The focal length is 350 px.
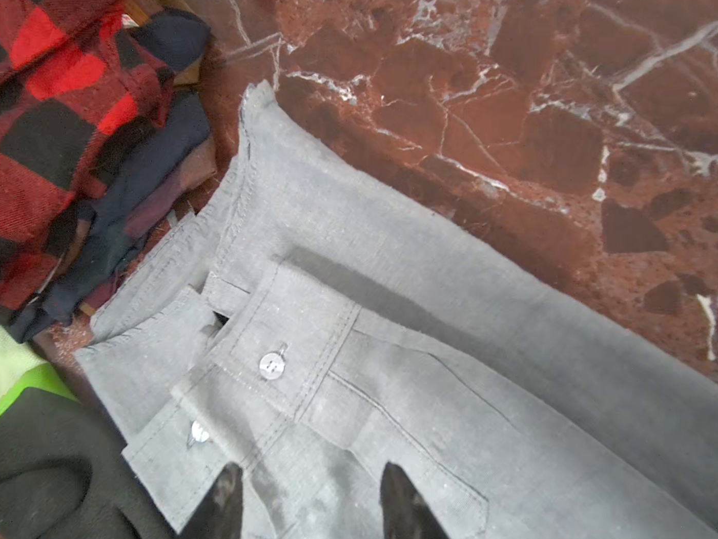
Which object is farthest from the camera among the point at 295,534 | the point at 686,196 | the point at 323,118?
the point at 323,118

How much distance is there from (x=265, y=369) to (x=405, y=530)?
0.11m

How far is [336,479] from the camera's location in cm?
16.7

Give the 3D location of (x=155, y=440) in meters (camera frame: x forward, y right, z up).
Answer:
(0.175, -0.114, -0.089)

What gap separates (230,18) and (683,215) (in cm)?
30.0

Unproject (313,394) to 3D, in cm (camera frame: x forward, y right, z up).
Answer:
(16.7, -2.3, -5.8)

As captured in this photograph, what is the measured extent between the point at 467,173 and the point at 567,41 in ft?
0.28

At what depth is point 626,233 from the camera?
190 millimetres

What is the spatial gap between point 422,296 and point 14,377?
0.28m

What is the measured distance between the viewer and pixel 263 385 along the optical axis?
0.536 feet

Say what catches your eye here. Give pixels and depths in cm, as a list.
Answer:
- buttoned cuffs [270, 367]: 16.6 cm

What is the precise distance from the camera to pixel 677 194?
19.1cm

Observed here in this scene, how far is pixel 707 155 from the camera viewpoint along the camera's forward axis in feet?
0.63

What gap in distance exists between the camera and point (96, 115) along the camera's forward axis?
6.27 inches

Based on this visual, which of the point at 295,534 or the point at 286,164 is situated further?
the point at 286,164

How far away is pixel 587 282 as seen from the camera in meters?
0.19

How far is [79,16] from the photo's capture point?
0.580 feet

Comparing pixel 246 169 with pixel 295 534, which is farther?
pixel 246 169
